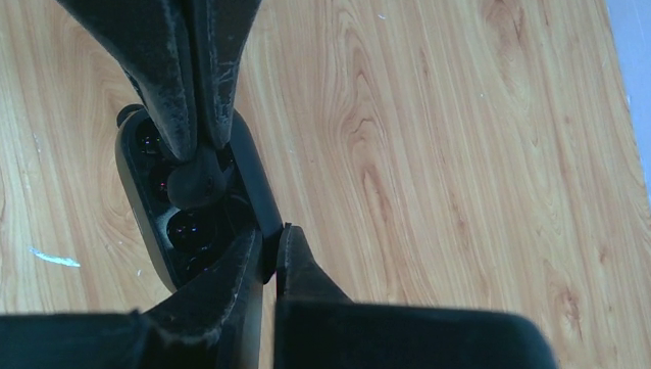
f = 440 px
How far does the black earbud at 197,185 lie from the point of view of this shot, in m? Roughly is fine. 0.13 m
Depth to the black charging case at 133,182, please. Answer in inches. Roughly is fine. 5 in
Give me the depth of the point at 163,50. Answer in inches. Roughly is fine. 3 in
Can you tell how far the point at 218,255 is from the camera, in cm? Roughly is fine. 14 cm
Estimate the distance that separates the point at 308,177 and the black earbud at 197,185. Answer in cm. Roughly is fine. 23 cm
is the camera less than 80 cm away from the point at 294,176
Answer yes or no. Yes
